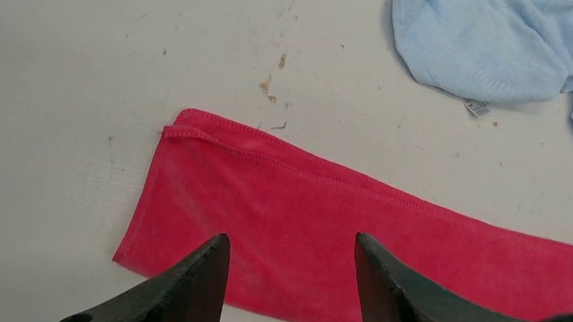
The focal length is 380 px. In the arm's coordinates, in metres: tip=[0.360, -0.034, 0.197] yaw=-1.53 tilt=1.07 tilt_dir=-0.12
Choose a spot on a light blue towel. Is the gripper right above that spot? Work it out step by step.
Light blue towel: pixel (494, 25)
Going straight down, the gripper lands at: (241, 247)
Error right in the image ≈ 0.292 m
Error up in the image ≈ 0.266 m
Image right, in the arm's axes = (cos(yaw), sin(yaw)) = (cos(-1.53), sin(-1.53)) = (0.041, -0.999)
Image up, in the arm's axes = (-sin(yaw), cos(yaw)) = (0.999, 0.041)
Move = error right × image right + error up × image up = 0.292 × (0.041, -0.999) + 0.266 × (0.999, 0.041) = (0.278, -0.281) m
Target = tip + move = (0.360, -0.034) + (0.278, -0.281) = (0.638, -0.315) m
Distance to move = √(0.278² + (-0.281)²) = 0.395 m
Lined up (within 0.02 m)? 0.395 ≥ 0.02, so no
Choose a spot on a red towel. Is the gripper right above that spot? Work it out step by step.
Red towel: pixel (291, 209)
Going straight down, the gripper lands at: (241, 247)
Error right in the image ≈ 0.043 m
Error up in the image ≈ 0.034 m
Image right, in the arm's axes = (cos(yaw), sin(yaw)) = (cos(-1.53), sin(-1.53)) = (0.041, -0.999)
Image up, in the arm's axes = (-sin(yaw), cos(yaw)) = (0.999, 0.041)
Move = error right × image right + error up × image up = 0.043 × (0.041, -0.999) + 0.034 × (0.999, 0.041) = (0.036, -0.042) m
Target = tip + move = (0.360, -0.034) + (0.036, -0.042) = (0.396, -0.076) m
Distance to move = √(0.036² + (-0.042)²) = 0.055 m
Lined up (within 0.02 m)? 0.055 ≥ 0.02, so no
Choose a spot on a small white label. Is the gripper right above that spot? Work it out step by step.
Small white label: pixel (480, 109)
Going straight down, the gripper lands at: (241, 247)
Error right in the image ≈ 0.264 m
Error up in the image ≈ 0.156 m
Image right, in the arm's axes = (cos(yaw), sin(yaw)) = (cos(-1.53), sin(-1.53)) = (0.041, -0.999)
Image up, in the arm's axes = (-sin(yaw), cos(yaw)) = (0.999, 0.041)
Move = error right × image right + error up × image up = 0.264 × (0.041, -0.999) + 0.156 × (0.999, 0.041) = (0.167, -0.257) m
Target = tip + move = (0.360, -0.034) + (0.167, -0.257) = (0.527, -0.291) m
Distance to move = √(0.167² + (-0.257)²) = 0.306 m
Lined up (within 0.02 m)? 0.306 ≥ 0.02, so no
